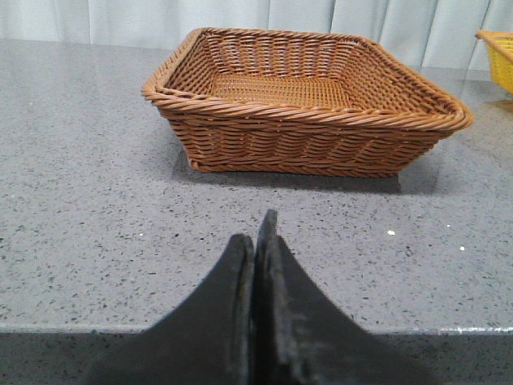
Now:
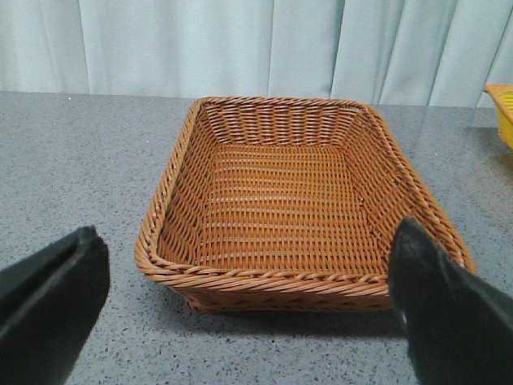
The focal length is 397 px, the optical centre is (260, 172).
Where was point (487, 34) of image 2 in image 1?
out of view
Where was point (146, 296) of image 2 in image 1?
[149, 160]
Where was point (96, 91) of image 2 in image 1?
[97, 40]
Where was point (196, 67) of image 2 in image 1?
[196, 19]
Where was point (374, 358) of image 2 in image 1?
[375, 204]
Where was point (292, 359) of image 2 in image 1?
[294, 202]
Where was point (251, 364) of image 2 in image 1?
[254, 203]
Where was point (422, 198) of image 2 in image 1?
[421, 82]
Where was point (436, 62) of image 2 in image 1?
[429, 22]
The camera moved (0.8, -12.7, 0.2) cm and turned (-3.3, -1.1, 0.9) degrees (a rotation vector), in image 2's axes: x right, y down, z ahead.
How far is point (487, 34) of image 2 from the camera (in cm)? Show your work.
Same point in image 1: out of view, so can't triangulate
Estimated depth ≈ 67.9 cm
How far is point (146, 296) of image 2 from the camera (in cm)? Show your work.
Same point in image 1: (149, 160)
Lens distortion: small
With the camera's turn undone = (149, 160) rotated by (3.3, 1.1, -0.9) degrees = (156, 139)
Parallax in y = 139 - 296 = -157 px
Pixels from centre = 139 - 172 = -33 px
Depth = (focal length * move down - pixels from centre * move ahead) / parallax = (397 * (-12.7) - (-33) * 0.2) / (-157) = (-5041.9 - (-6.6)) / (-157) = -5035.3 / (-157) = 32.1 cm
